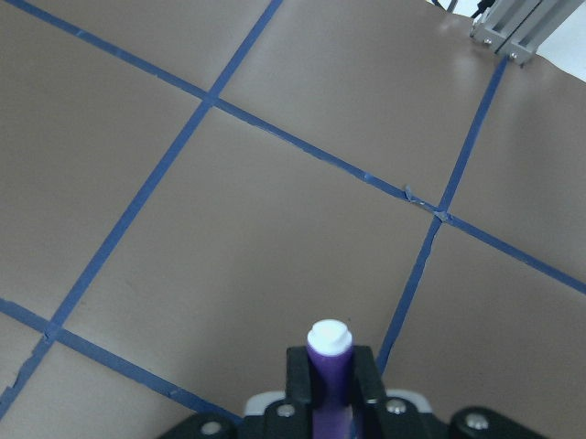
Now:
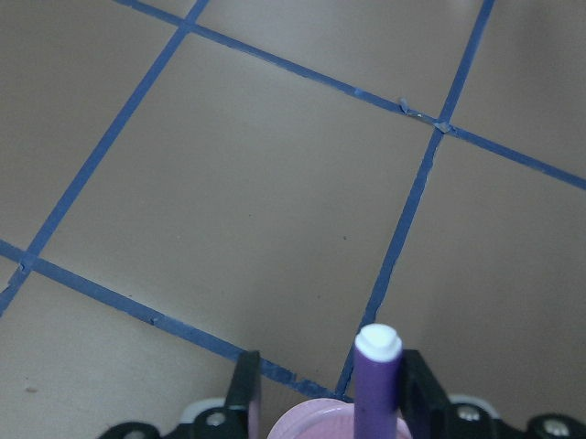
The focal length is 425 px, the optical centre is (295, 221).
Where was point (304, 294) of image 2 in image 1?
hidden
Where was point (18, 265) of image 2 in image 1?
[42, 335]
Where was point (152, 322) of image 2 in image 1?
[169, 395]
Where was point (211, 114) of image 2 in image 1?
[230, 191]
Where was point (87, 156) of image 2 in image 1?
[111, 227]
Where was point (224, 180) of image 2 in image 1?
[241, 258]
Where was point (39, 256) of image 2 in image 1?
[63, 327]
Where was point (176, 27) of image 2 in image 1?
[199, 101]
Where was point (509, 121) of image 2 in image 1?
[500, 213]
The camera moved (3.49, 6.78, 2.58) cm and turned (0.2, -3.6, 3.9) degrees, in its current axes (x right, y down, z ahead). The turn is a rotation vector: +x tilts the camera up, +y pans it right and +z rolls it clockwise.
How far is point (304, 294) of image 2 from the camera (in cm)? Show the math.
Match in image 1: hidden, so can't triangulate
Depth ≈ 31.3 cm
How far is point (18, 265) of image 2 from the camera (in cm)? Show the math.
Match in image 1: (42, 335)
Lens distortion: small
Corrected for the turn = (42, 335) rotated by (-0.2, 3.6, -3.9) degrees = (85, 348)
Disparity in y = 348 − 265 = 83 px
Pixels from centre = 348 − 221 = 127 px
Depth = (focal length × move down − pixels from centre × move ahead) ÷ disparity = (425 × 6.78 − 127 × 2.58) ÷ 83 = (2881.5 − 327.66) ÷ 83 = 2553.84 ÷ 83 = 30.8 cm
